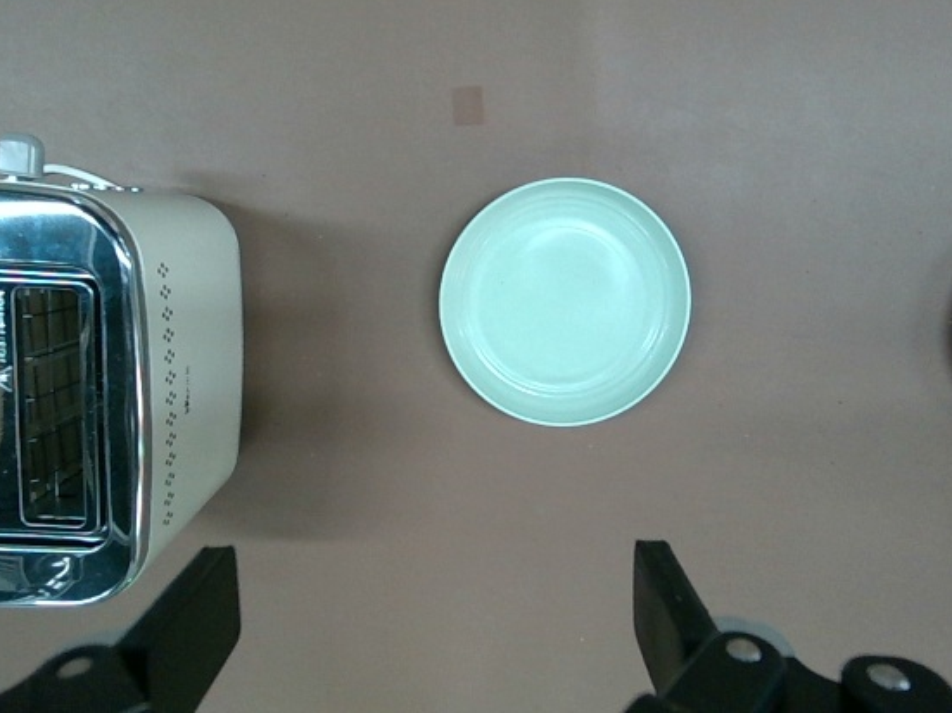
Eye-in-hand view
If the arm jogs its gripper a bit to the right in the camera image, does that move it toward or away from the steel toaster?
away from

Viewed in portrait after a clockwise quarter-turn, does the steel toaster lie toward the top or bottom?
top

